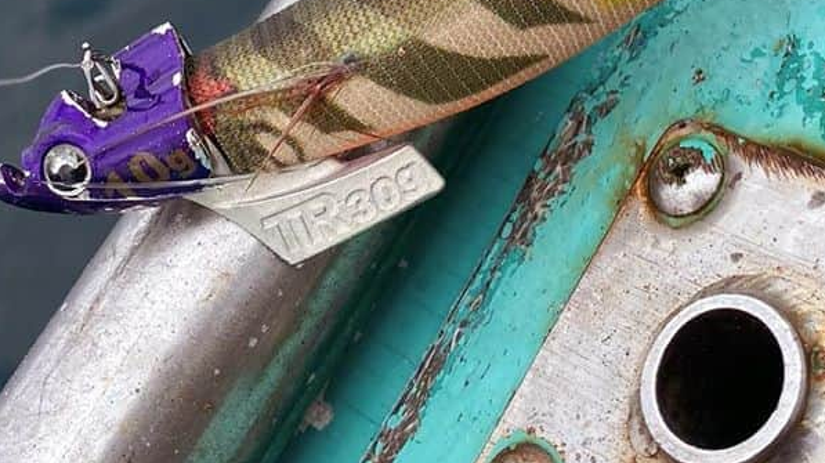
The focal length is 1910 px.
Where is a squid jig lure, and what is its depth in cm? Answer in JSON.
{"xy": [485, 0], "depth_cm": 23.8}
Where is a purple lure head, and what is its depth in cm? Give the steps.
Position in the image: (114, 136)
Edge pixels: (14, 205), (185, 91)
Span in the image = sqrt((185 - 14)^2 + (205 - 91)^2) = 206 px
Actual span: about 2.6 cm
Depth = focal length * actual span / span in the image = 1910 * 2.6 / 206 = 24.1 cm
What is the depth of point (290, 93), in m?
0.240
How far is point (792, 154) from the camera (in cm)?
23.4
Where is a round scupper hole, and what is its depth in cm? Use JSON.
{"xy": [723, 382], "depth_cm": 22.9}
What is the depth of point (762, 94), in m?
0.243
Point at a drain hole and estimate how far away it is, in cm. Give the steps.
Position in the image: (719, 379)
Edge pixels: (693, 447), (746, 311)
Span in the image = sqrt((746 - 693)^2 + (447 - 311)^2) = 146 px
Actual span: about 1.7 cm
Depth = focal length * actual span / span in the image = 1910 * 1.7 / 146 = 22.2 cm
